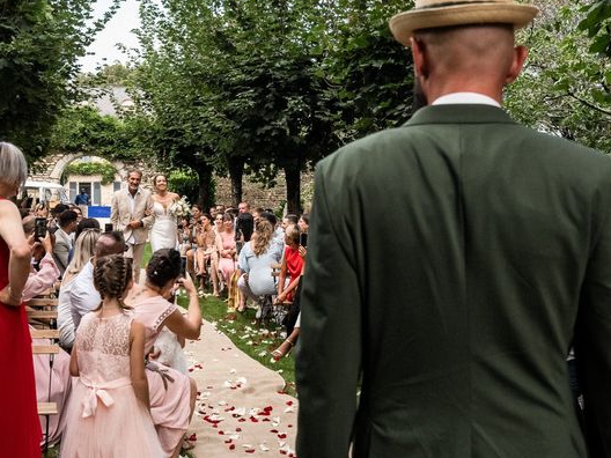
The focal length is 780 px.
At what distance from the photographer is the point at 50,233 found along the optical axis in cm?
1404

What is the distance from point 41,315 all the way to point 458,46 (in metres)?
5.64

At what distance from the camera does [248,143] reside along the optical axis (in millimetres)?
19891

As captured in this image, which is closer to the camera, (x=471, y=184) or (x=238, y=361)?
(x=471, y=184)

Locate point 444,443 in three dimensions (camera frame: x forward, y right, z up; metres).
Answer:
(1.69, 0.30, -0.47)

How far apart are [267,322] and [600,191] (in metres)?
11.7

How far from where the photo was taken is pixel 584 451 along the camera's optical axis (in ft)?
5.82

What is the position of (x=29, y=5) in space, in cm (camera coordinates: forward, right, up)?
(1280, -453, 367)

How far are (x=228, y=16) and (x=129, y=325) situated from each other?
1812cm

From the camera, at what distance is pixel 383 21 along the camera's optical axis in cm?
996

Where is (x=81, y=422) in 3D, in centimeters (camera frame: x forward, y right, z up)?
(448, -129, -112)

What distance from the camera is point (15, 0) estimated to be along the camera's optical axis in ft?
42.2

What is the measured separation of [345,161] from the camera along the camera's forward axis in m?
1.76

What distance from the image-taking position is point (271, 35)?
1933 cm

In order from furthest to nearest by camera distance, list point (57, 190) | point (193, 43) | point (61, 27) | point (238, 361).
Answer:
point (57, 190) > point (193, 43) > point (61, 27) > point (238, 361)

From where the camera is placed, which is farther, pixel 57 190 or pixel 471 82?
pixel 57 190

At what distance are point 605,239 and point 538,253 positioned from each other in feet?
0.53

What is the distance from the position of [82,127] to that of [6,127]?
34.5m

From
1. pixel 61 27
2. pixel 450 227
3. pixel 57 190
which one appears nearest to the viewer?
pixel 450 227

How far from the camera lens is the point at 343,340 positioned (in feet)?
5.65

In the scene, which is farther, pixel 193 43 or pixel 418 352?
pixel 193 43

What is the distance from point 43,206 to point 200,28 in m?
8.61

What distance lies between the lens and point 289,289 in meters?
10.7
